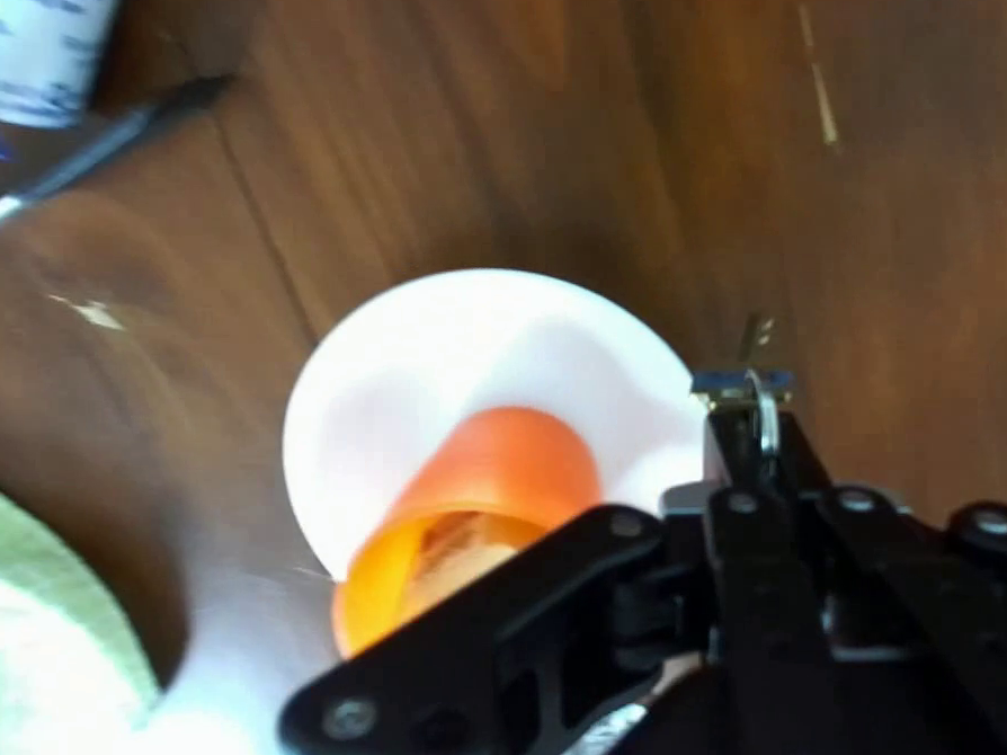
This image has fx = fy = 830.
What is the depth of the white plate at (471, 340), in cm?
25.2
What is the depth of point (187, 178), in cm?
25.8
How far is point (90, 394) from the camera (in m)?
0.288
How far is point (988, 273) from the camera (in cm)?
26.3
